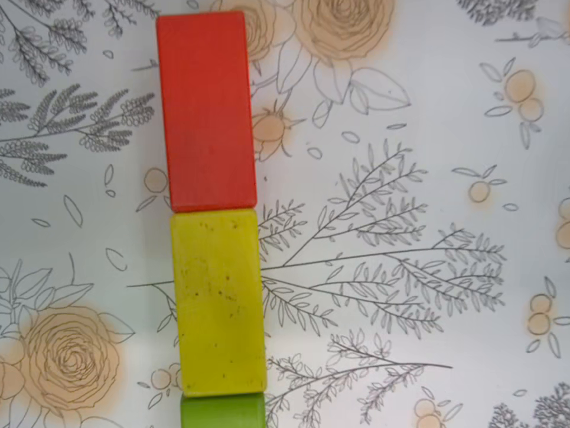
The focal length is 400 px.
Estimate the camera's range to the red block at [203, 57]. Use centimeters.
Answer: It's about 13.0 cm away.
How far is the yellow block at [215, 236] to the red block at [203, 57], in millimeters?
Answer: roughly 55 mm
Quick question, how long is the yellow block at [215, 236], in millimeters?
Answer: Best guess, 59 mm.
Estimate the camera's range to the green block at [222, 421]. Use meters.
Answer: Depth: 0.138 m.
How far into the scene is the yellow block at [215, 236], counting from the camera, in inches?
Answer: I'd say 5.3 in.
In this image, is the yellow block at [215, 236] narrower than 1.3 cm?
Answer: no
